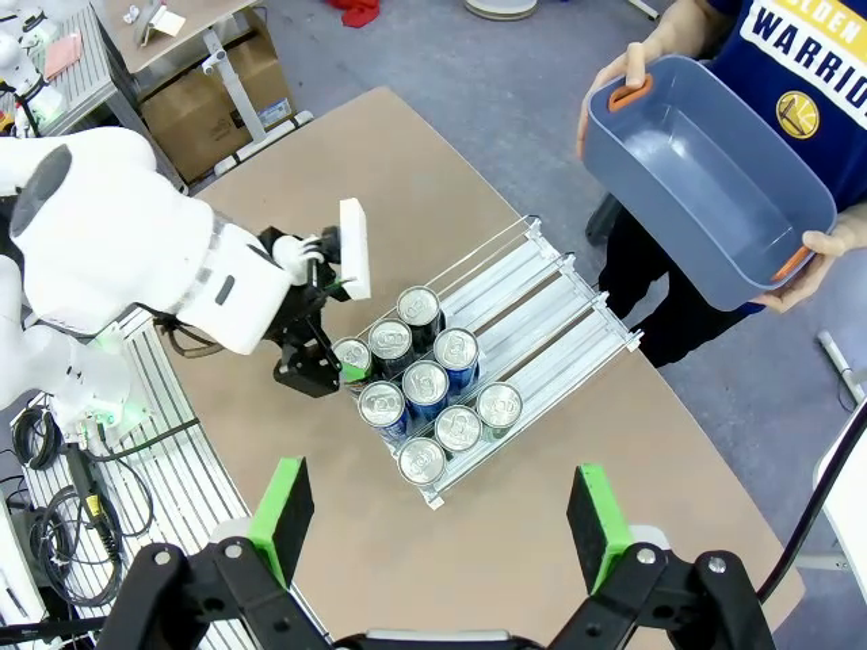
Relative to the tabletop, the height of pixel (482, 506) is 0.0 centimeters.
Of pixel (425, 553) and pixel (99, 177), pixel (425, 553) is lower.
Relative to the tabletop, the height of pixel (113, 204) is 46.4 centimeters.
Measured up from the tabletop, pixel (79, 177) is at 48.7 centimeters.
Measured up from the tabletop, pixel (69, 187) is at 49.0 centimeters.
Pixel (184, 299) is 39.0 centimeters above the tabletop.
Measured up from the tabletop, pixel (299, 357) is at 27.5 centimeters.
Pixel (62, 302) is 43.0 centimeters above the tabletop.
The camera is 66.2 centimeters above the tabletop.
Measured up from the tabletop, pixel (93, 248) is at 45.7 centimeters.
